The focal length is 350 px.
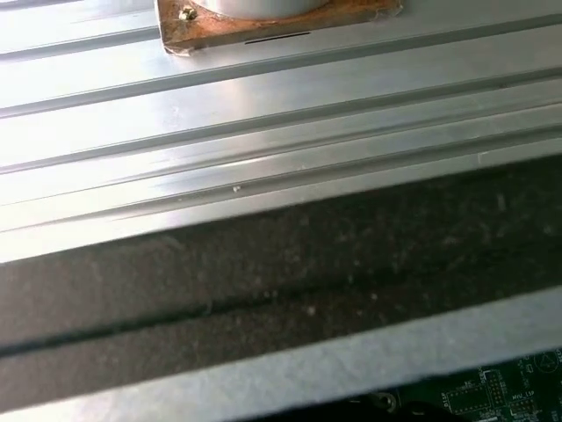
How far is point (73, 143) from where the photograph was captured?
20.6cm

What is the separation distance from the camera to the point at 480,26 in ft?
0.74

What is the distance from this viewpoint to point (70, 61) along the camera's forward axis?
21.7 cm

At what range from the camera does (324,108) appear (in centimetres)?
21.4

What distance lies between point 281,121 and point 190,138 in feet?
0.18

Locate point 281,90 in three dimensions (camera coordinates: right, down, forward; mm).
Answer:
(0, -78, 216)

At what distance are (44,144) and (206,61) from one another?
110 millimetres

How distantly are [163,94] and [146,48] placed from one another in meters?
0.03

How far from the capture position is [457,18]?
0.748 ft

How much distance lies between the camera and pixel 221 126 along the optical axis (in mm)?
210

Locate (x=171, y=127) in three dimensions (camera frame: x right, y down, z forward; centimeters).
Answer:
(-6.6, -5.4, 21.0)

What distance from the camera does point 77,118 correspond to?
8.24 inches

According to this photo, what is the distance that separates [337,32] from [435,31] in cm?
6.5

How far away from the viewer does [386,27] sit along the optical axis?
0.743 ft

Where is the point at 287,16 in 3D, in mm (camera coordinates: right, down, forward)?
(4, -126, 218)

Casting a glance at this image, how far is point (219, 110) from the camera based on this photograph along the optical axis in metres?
0.21

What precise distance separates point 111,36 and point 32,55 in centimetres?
5.0

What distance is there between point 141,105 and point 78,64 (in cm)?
5.0
